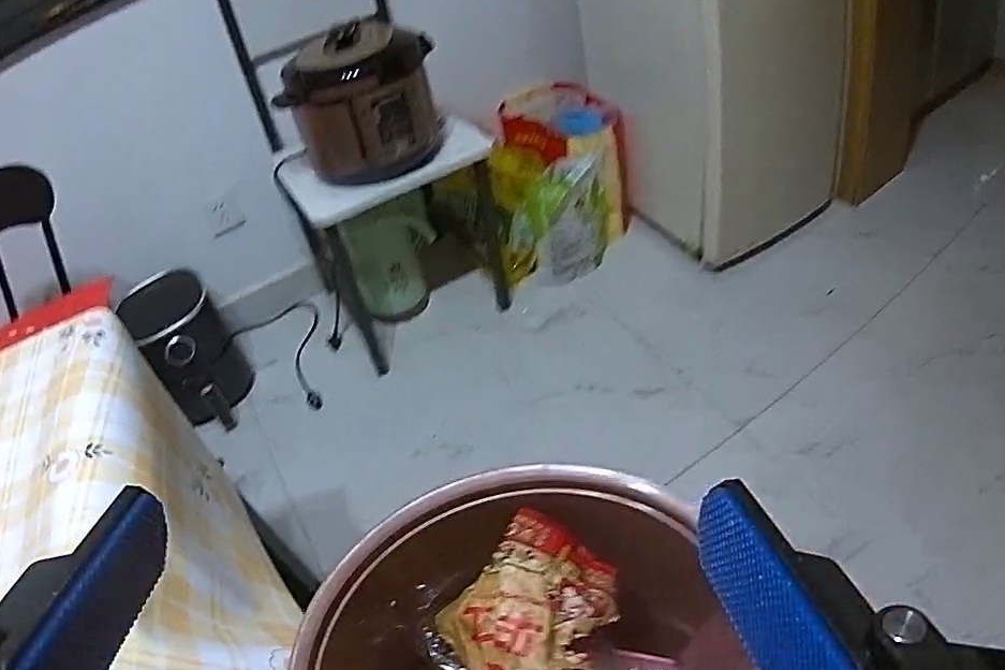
Input: Going by the photo, to move the brown rice cooker to where the white fridge @ (712, 13) is, would you go right or left?
Output: right
Input: Does the width of the brown rice cooker fall short of 500mm? (yes/no)
Output: yes
